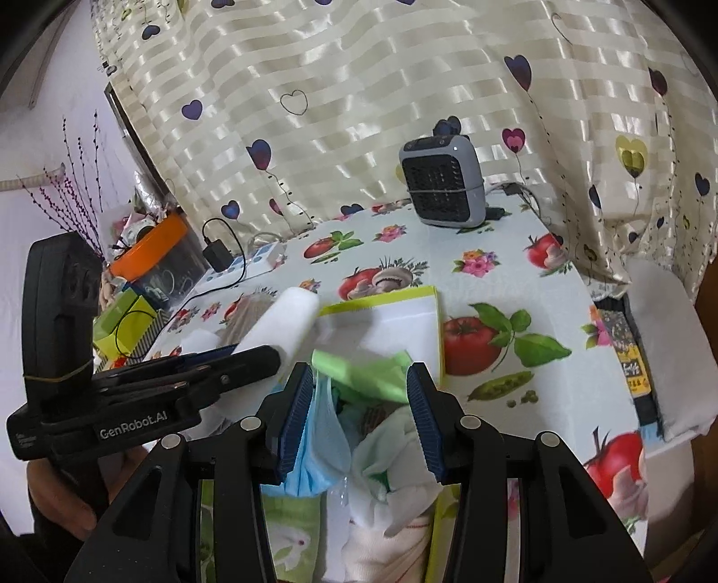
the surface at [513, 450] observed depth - 6.6 cm
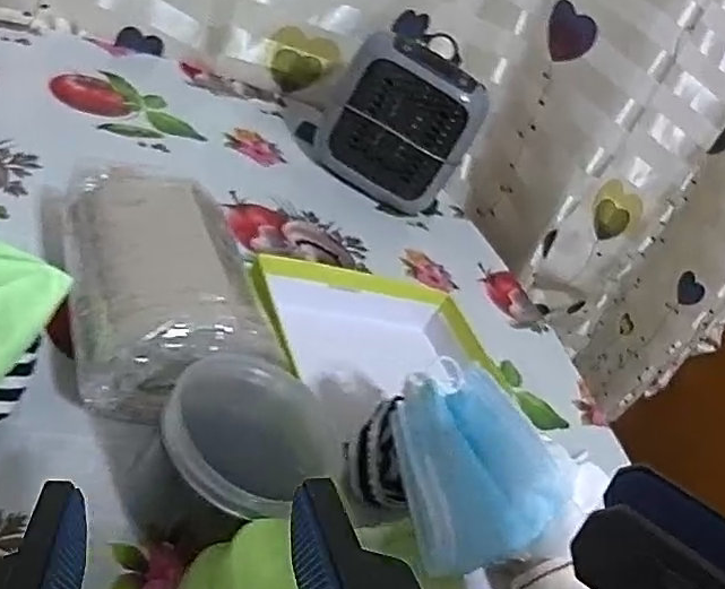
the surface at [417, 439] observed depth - 29.7 cm
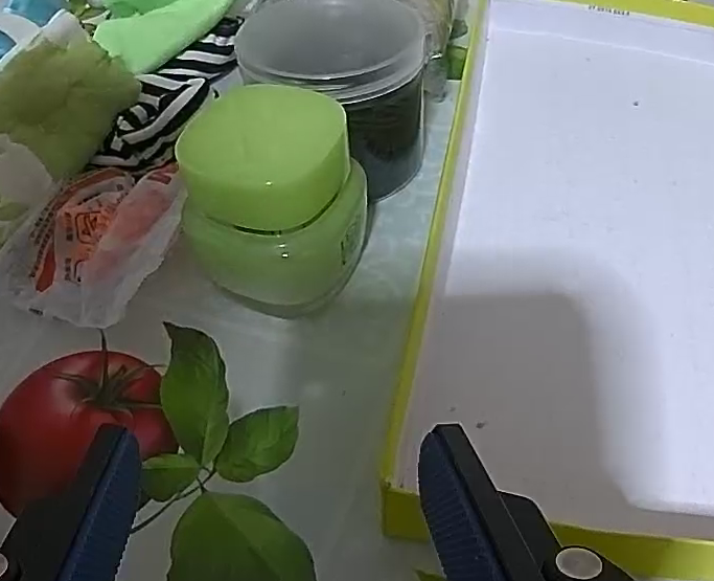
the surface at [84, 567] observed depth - 7.6 cm
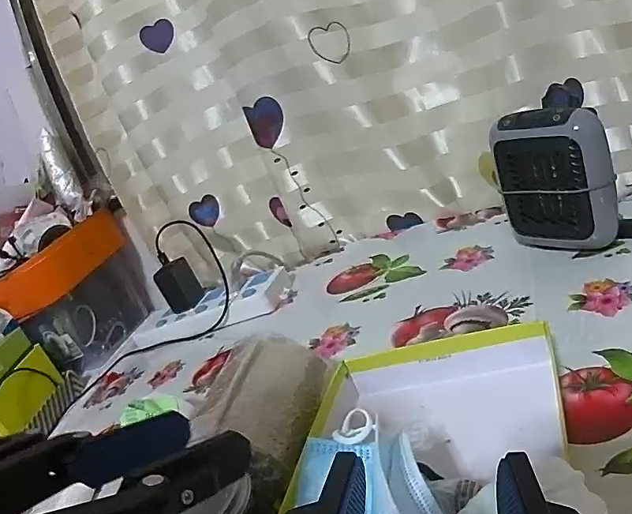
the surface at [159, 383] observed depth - 55.6 cm
